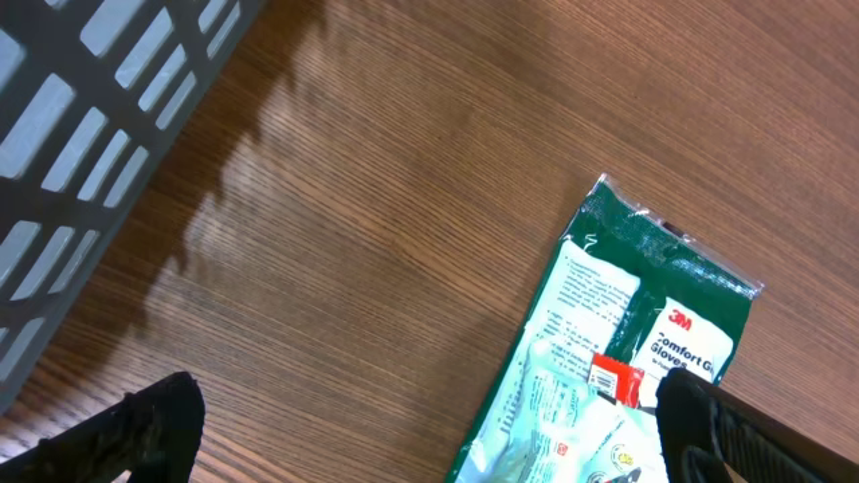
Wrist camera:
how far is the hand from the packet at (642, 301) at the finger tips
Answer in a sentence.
The distance separating the packet at (642, 301) from the fingertips is 20.9 cm.
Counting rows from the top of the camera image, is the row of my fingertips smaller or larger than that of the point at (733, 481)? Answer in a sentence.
The row number is smaller for the fingertips.
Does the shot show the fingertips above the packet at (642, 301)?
No.
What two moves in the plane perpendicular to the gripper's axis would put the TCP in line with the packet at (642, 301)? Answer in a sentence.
The alignment correction needed for the packet at (642, 301) in gripper coordinates is 12.8 cm to the right and 7.4 cm down.
